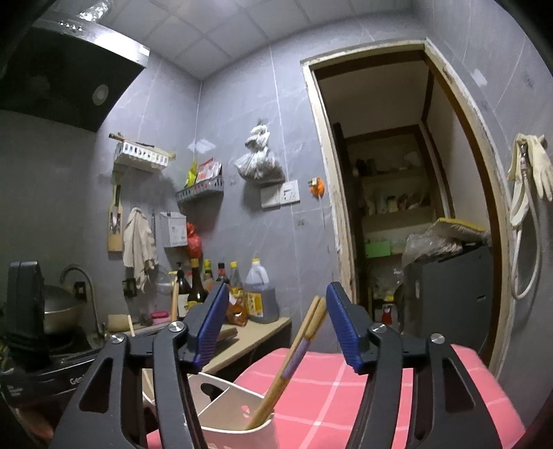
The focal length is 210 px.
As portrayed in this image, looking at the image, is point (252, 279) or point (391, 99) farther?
point (391, 99)

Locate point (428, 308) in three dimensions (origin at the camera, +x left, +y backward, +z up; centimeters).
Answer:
(-79.7, -83.4, -40.1)

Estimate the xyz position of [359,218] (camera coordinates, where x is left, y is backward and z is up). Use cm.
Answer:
(-65.0, -153.5, 9.5)

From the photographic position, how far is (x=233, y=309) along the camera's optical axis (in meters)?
0.764

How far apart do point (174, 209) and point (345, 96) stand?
63.36 inches

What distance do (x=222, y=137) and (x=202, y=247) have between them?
608 mm

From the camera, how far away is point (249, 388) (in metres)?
0.308

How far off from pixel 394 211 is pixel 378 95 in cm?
109.3

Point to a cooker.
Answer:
(52, 376)

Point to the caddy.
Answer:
(228, 430)

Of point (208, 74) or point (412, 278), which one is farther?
point (208, 74)

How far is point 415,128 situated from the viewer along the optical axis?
5.243ft

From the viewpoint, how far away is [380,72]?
1.122 meters

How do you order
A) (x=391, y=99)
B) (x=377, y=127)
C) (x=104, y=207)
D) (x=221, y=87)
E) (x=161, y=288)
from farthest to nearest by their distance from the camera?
(x=377, y=127) > (x=391, y=99) > (x=221, y=87) > (x=161, y=288) > (x=104, y=207)

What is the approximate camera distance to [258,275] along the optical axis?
819mm

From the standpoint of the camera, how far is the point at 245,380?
33.9cm

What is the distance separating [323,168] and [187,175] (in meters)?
0.763

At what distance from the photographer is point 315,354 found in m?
0.431

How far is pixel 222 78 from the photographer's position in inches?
45.13
